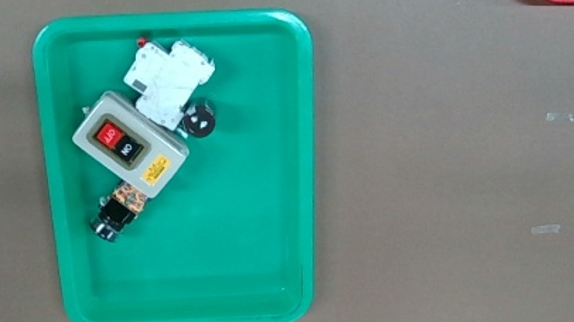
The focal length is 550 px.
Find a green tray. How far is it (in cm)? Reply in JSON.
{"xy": [218, 252], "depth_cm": 59.9}
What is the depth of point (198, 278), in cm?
60.7
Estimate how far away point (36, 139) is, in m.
0.563
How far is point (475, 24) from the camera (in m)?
0.543
